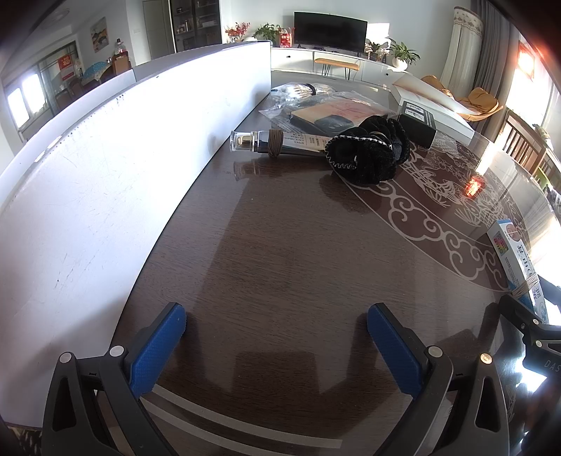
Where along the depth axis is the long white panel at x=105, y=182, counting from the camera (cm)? about 8.1 cm
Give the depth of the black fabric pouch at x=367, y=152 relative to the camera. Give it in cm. about 15.0 cm
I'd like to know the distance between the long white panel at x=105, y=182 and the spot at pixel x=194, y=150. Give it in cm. about 9.4 cm
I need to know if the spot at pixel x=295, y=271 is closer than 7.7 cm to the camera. no
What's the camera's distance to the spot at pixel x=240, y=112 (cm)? about 22.6 cm
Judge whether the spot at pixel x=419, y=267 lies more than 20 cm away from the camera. no
